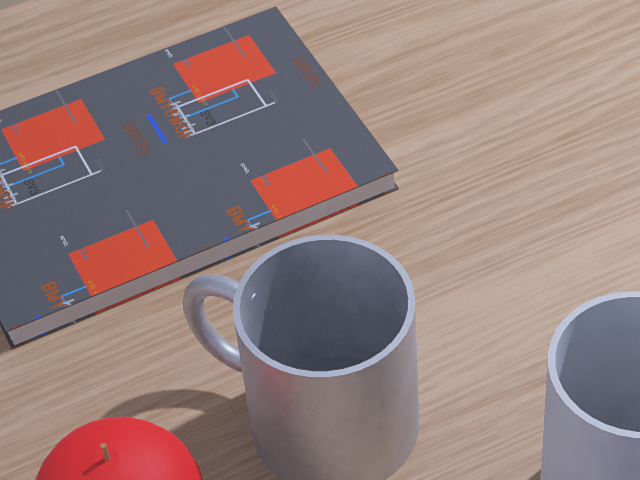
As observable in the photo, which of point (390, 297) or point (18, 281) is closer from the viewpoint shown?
point (390, 297)

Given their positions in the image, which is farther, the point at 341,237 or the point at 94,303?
the point at 94,303

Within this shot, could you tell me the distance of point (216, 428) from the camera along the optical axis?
0.829 metres

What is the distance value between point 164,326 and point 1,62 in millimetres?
227

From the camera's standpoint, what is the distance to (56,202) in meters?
0.911

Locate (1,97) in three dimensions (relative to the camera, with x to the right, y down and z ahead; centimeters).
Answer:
(-18.1, -8.1, 98.9)

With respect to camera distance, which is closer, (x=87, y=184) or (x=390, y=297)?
(x=390, y=297)

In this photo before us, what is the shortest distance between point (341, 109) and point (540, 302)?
6.34 inches

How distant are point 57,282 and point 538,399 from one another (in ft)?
0.811

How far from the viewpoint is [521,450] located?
0.810 meters

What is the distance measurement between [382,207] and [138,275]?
135mm

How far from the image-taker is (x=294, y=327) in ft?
2.700

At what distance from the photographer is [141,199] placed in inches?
35.79

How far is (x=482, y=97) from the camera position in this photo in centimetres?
96.4

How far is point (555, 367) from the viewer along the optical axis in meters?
0.710

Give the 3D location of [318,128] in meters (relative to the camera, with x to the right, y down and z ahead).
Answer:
(-0.001, -0.060, 0.935)

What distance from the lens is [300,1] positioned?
1.027 metres
